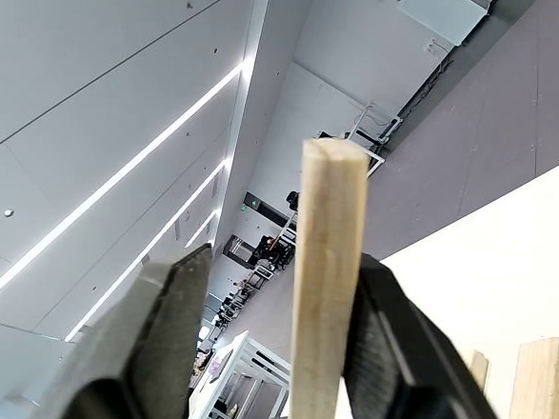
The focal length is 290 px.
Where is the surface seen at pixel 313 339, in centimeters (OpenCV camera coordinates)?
(0.9, 3.3, 7.1)

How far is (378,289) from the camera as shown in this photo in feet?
0.219

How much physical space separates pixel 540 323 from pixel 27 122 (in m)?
2.497

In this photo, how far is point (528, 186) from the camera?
39.3 cm

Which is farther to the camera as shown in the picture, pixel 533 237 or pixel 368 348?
pixel 533 237

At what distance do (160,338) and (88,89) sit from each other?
8.450ft

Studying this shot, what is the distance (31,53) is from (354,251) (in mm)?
2300

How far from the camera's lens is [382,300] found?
0.209ft

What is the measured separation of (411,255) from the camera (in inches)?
22.06

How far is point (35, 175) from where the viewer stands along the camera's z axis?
205.7 cm

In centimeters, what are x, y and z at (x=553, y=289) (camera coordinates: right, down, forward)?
(25.7, 7.5, 27.3)

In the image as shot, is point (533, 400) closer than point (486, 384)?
Yes

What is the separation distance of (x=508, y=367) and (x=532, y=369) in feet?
0.138

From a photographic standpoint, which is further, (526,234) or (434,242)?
(434,242)

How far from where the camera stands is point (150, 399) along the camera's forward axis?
2.27 inches

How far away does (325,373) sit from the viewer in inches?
2.91

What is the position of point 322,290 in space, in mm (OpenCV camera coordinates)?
(10, 19, 67)

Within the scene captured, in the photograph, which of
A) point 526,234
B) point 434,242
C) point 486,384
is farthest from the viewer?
point 434,242

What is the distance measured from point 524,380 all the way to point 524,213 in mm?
219

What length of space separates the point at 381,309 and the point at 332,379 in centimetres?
2.8

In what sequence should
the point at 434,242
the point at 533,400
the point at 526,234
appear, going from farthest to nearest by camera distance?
the point at 434,242 → the point at 526,234 → the point at 533,400

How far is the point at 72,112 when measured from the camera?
6.790 feet

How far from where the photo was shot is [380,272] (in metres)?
0.072
